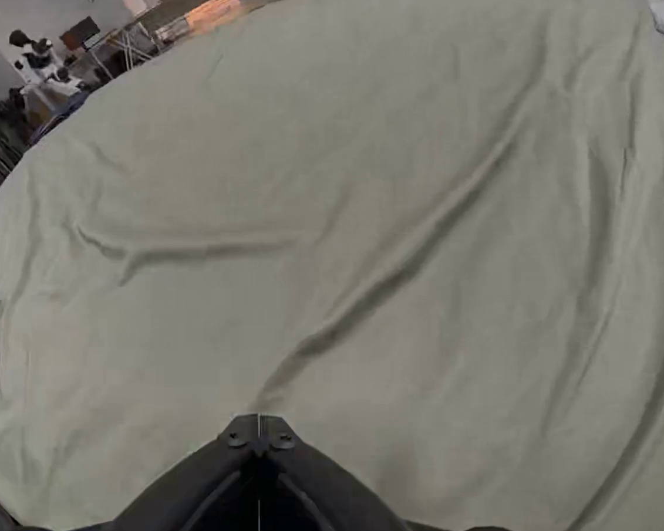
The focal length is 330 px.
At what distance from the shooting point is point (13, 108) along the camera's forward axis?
2.657m

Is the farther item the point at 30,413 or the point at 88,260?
the point at 88,260

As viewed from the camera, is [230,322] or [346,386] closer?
[346,386]

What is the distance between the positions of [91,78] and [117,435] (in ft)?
20.014

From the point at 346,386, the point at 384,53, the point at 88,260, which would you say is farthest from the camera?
the point at 384,53

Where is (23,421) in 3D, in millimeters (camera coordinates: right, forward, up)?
(-261, 182, -141)

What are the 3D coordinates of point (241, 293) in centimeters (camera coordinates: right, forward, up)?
(-5.5, 19.8, -1.7)

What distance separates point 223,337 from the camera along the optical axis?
0.603 feet

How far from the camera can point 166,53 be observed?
0.789 m

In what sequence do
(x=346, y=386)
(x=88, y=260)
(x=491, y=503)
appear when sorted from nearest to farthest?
(x=491, y=503), (x=346, y=386), (x=88, y=260)

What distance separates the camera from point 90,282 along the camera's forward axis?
0.822 feet

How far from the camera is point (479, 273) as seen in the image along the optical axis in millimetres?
165

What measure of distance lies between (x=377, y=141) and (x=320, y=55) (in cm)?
21.2

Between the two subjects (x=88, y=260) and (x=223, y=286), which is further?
(x=88, y=260)

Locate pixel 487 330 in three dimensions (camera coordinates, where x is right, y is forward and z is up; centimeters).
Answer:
(7.5, 14.9, -3.0)

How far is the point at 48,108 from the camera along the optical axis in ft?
10.697

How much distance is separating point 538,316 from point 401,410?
3.12 inches

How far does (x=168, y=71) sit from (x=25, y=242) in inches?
18.71

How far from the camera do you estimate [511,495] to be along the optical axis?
10.7 centimetres

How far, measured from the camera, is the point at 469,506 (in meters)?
0.110

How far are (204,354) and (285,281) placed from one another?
2.52 inches

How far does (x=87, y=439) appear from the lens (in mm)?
164

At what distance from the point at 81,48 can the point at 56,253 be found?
5.776 m
